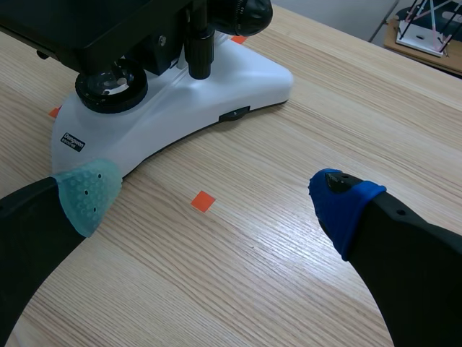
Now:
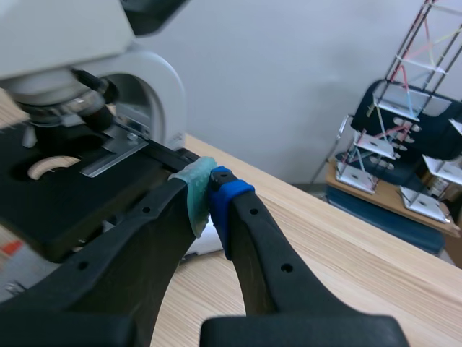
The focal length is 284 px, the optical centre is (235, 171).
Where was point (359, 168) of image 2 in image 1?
[429, 24]
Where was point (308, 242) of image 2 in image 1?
[373, 96]
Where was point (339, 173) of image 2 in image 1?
[400, 34]
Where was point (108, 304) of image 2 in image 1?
on the gripper
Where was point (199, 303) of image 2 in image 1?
[257, 158]
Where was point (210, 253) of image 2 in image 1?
[262, 108]
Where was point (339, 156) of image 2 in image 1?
[402, 13]
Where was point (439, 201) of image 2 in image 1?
out of view
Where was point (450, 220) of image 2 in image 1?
out of view
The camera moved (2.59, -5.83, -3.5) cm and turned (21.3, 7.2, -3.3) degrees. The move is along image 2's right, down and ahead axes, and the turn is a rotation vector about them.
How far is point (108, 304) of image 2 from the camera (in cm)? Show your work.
Same point in image 1: it moves with the camera, so can't triangulate
Depth by eye ≈ 6.5 cm
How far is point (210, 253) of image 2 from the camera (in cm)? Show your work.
Same point in image 1: (262, 108)
Lens distortion: small
Without the rotation = (262, 108) rotated by (-21.3, -7.2, 3.3) degrees = (226, 216)
Shift in y = 216 - 253 = -37 px
Pixels from centre = 216 - 171 = 45 px
Depth = (focal length × move down - pixels from centre × move ahead) / shift = (284 × (-5.83) - 45 × (-3.5)) / (-37) = (-1655.72 - (-157.5)) / (-37) = -1498.22 / (-37) = 40.5 cm
